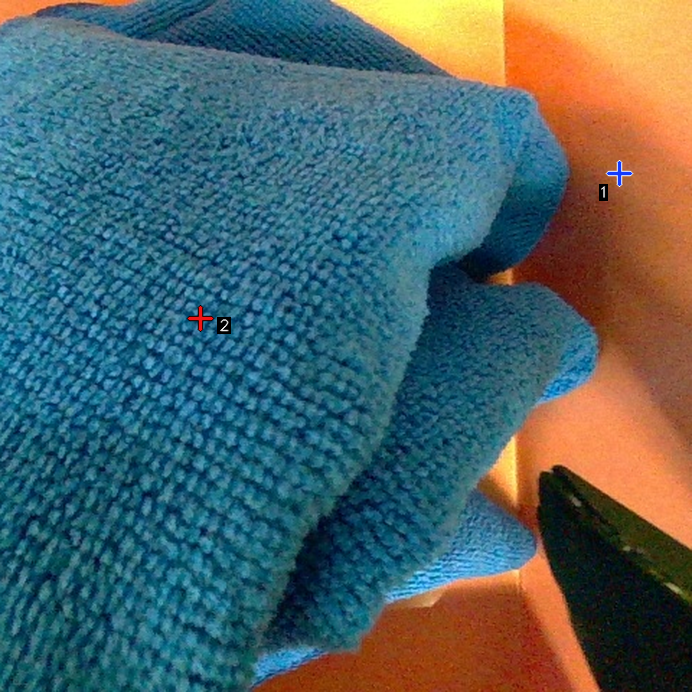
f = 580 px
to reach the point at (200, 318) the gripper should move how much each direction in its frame Go 0.6 inches left, 1.6 inches up and 0.7 inches back.
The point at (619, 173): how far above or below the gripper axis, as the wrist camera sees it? 1.5 inches up relative to the gripper axis.
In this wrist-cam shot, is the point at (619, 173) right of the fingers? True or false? true
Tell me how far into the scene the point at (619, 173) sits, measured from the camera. Roughly 5.3 inches.
